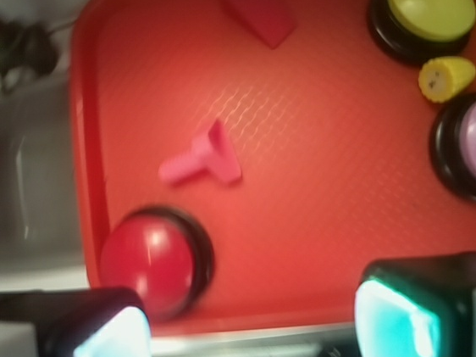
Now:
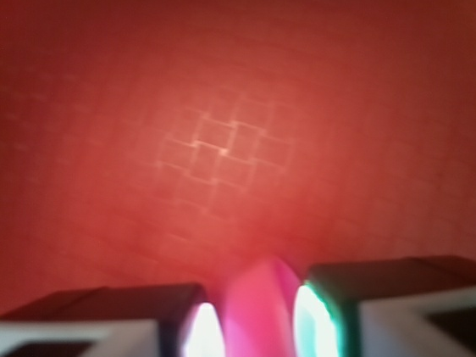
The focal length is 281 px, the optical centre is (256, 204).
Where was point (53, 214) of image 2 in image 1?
[157, 100]
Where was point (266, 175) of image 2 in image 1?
[233, 111]
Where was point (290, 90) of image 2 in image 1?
[251, 85]
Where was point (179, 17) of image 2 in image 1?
[224, 46]
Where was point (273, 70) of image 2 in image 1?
[248, 76]
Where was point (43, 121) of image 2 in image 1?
[163, 66]
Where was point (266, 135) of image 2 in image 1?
[238, 97]
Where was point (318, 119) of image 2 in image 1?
[257, 98]
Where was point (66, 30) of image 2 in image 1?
[181, 34]
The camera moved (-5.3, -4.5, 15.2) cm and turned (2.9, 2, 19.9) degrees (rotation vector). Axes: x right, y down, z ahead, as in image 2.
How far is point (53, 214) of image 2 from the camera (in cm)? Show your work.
In image 1: (157, 100)
Lens distortion: too large to triangulate
Depth ≈ 8.4 cm
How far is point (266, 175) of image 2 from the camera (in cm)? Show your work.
In image 1: (233, 111)
Lens distortion: small
Without the rotation = (233, 111) rotated by (-2.9, -2, -19.9) degrees = (196, 141)
Disparity in x = 196 − 266 = -70 px
Pixels from centre = 196 − 256 = -60 px
Depth = (focal length × move right − pixels from centre × move ahead) / disparity = (281 × (-5.3) − (-60) × 15.2) / (-70) = (-1489.3 − (-912)) / (-70) = -577.3 / (-70) = 8.2 cm
